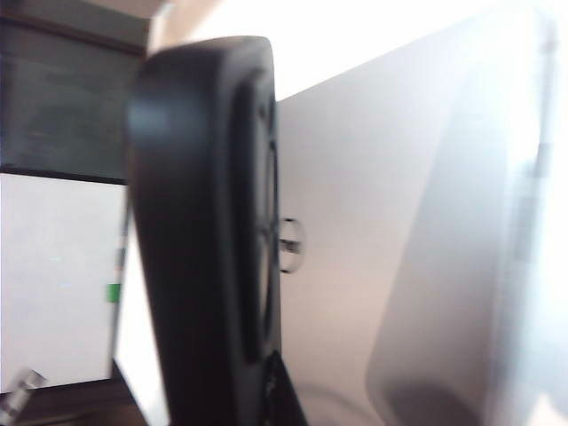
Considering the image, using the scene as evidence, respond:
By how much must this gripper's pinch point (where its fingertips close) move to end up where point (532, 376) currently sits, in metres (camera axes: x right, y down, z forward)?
(0.099, 0.024, 0.053)

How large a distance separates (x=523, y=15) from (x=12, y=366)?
2649 mm

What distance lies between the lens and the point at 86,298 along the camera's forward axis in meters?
2.150

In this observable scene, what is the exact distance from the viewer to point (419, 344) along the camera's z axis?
18.7cm

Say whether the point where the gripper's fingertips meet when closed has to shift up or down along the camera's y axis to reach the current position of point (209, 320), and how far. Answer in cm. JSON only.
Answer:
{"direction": "up", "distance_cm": 2.1}

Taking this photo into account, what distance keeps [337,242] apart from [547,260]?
0.117 m

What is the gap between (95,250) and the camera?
2.120 m

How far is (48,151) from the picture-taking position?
252.5 centimetres

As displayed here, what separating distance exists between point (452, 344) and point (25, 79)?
290.5cm

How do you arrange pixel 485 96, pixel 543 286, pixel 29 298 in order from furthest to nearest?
1. pixel 29 298
2. pixel 485 96
3. pixel 543 286

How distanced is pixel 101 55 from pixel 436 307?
9.191ft

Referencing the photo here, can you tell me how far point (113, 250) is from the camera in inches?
84.75

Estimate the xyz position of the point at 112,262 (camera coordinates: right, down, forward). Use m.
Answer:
(-0.944, 0.270, 2.163)

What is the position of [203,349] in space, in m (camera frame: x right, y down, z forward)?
(-0.013, 0.021, 0.061)

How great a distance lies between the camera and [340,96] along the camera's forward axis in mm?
257

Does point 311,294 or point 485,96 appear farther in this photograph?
point 311,294

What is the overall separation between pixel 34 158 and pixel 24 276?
2.741 ft

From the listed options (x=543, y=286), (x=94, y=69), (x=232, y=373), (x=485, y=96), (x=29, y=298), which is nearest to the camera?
(x=232, y=373)

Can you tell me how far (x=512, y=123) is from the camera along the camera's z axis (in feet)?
0.518

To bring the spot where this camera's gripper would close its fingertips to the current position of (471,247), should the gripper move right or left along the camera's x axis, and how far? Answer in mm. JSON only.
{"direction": "right", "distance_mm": 85}

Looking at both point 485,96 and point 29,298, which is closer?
point 485,96

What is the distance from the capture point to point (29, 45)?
2363mm

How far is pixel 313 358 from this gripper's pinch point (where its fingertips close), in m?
0.173

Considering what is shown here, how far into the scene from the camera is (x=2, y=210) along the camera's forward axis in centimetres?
199.6

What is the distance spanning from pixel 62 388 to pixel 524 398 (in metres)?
2.814

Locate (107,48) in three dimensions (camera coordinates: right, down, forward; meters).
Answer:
(-1.116, -1.005, 2.497)
